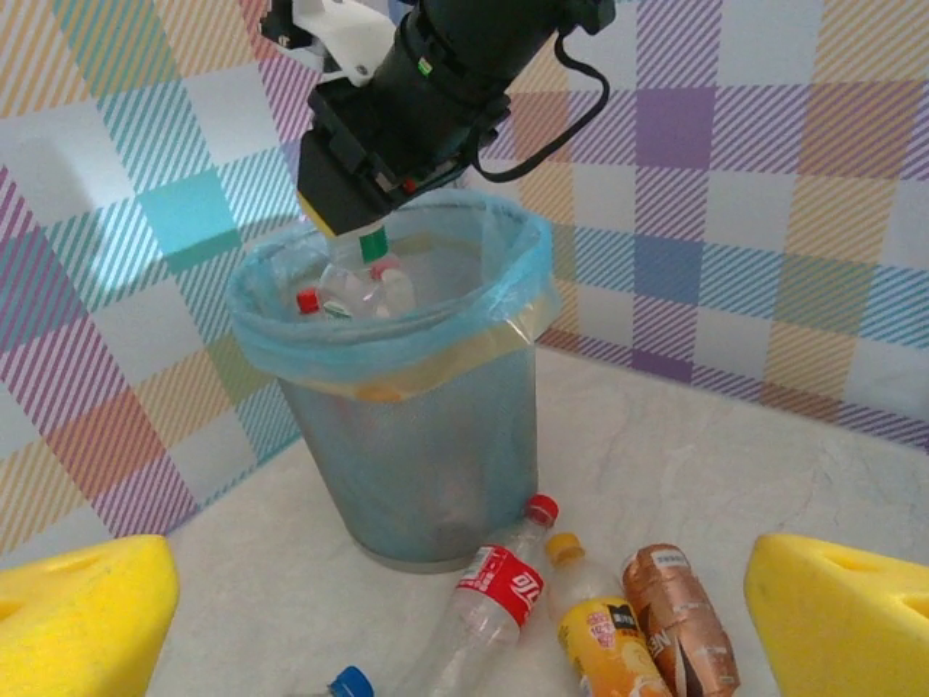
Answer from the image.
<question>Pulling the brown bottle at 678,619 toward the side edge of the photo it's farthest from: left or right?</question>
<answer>left</answer>
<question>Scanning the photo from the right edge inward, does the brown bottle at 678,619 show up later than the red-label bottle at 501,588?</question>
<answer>no</answer>
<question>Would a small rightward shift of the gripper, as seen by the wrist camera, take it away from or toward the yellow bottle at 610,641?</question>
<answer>toward</answer>
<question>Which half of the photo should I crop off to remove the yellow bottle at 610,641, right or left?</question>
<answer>right</answer>
